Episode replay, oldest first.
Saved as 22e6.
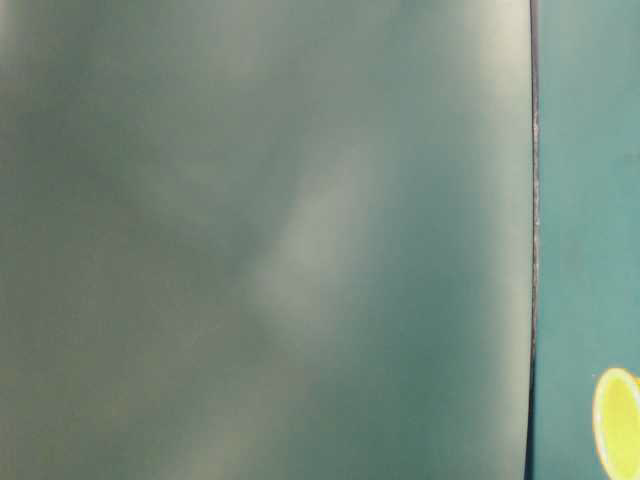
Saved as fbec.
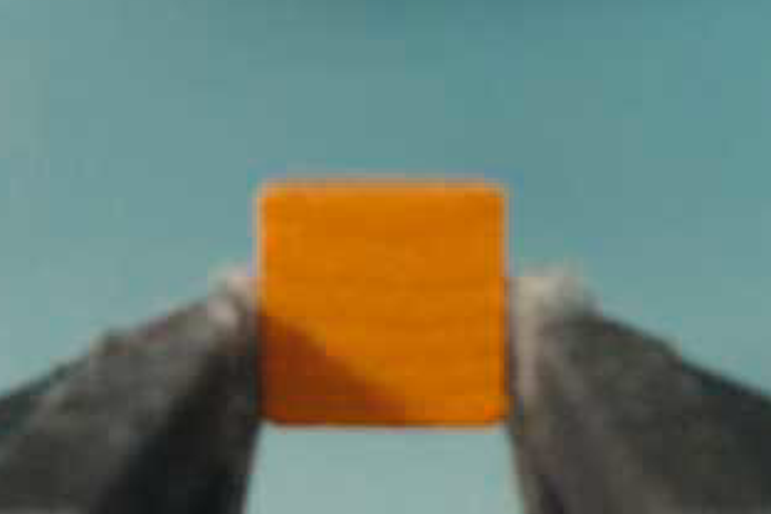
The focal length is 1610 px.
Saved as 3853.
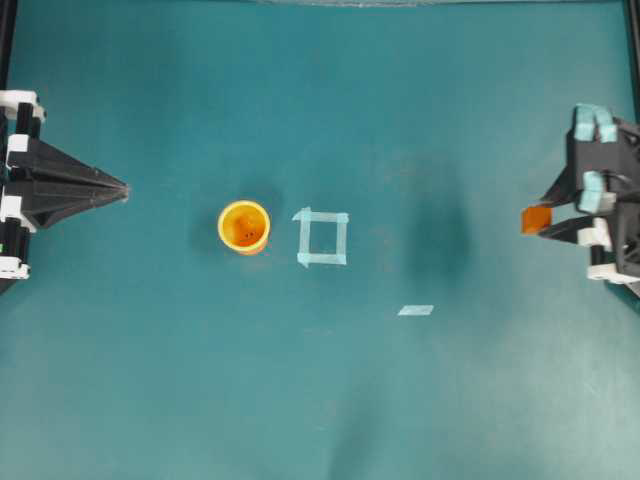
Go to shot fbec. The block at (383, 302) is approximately 1 inch in width.
